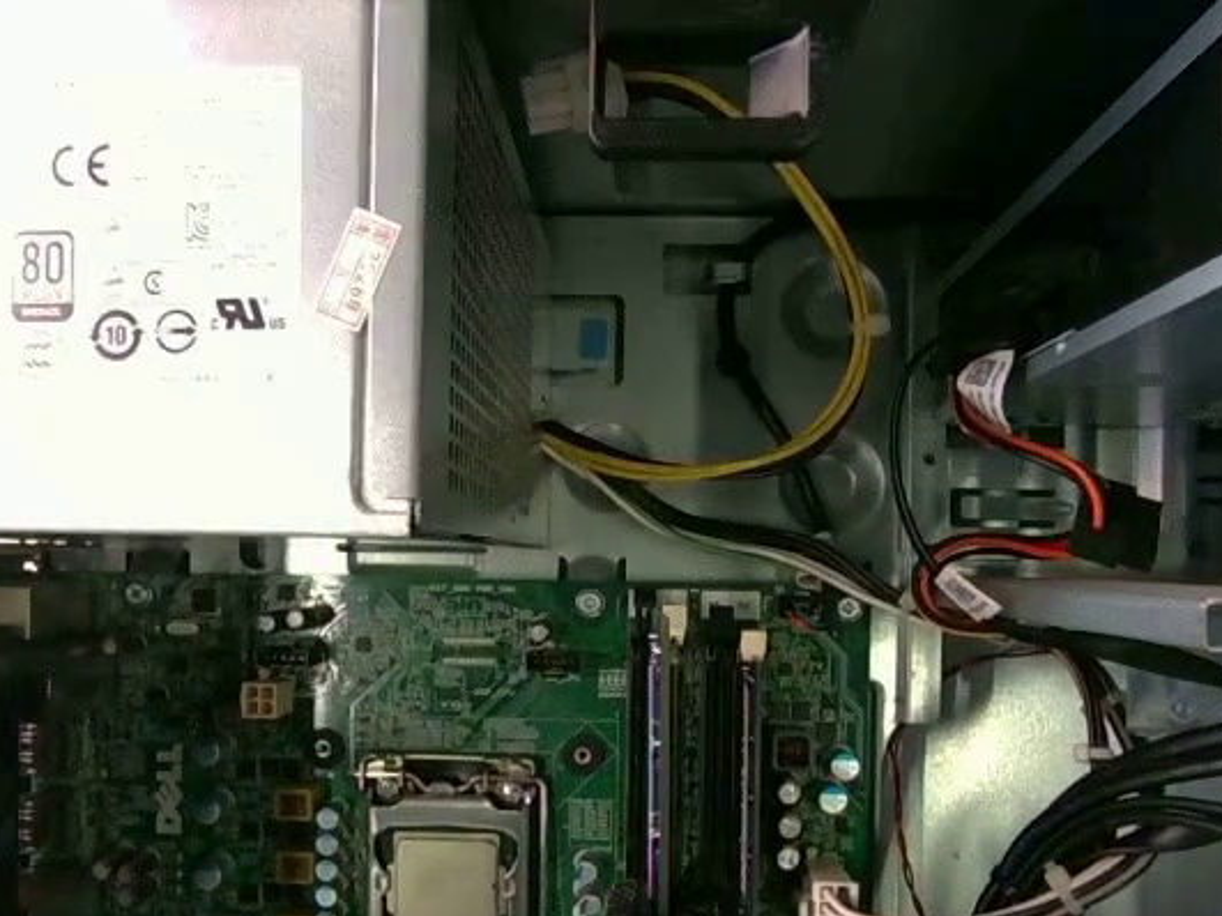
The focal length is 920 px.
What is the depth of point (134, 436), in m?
0.120
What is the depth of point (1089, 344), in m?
0.168
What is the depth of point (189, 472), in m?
0.120
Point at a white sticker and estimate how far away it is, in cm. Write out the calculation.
Position in the image: (369, 235)
Endpoints: (337, 321), (377, 216)
Apparent size = √((377 − 337)² + (321 − 216)²) = 112 px
Physical size ≈ 1.5 cm
Depth = focal length × physical size / apparent size = 920 × 1.5 / 112 = 12.3 cm
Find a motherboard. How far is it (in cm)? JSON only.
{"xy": [318, 799], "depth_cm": 25.9}
